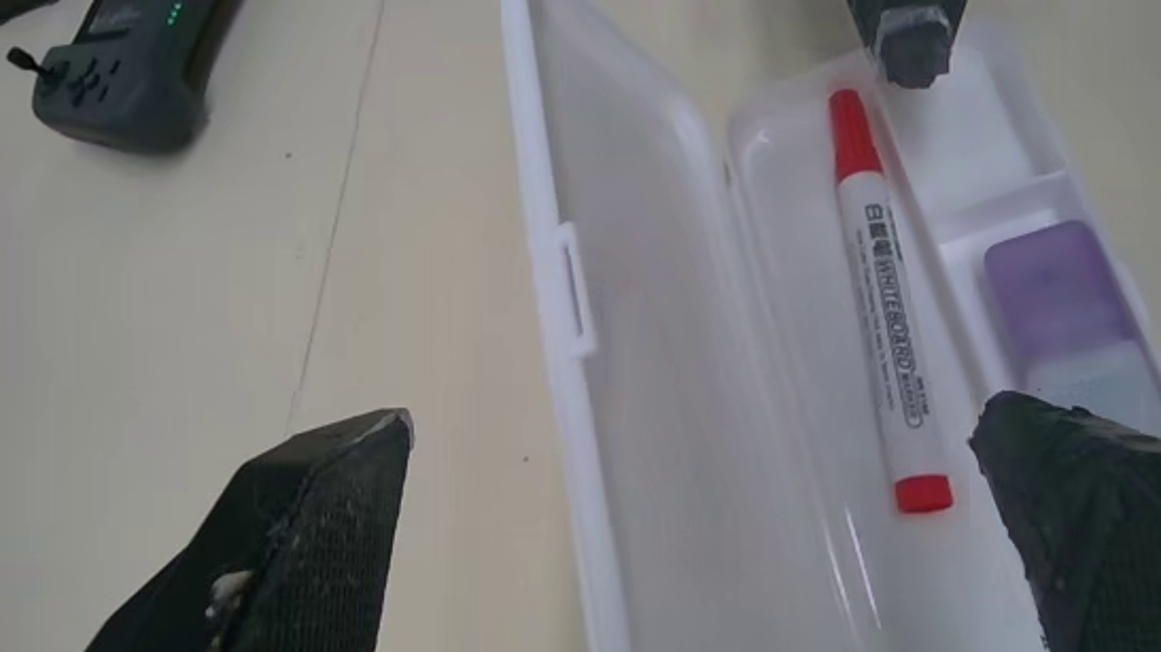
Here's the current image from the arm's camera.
Before I do anything, I need to know how wide the red marker is. (Unit: centimeters) Return JSON.
Answer: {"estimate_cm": 1.4}
How far is the lid near [633, 294] from the red marker near [915, 457], in centimeters? Return JSON.
Answer: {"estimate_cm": 9.1}
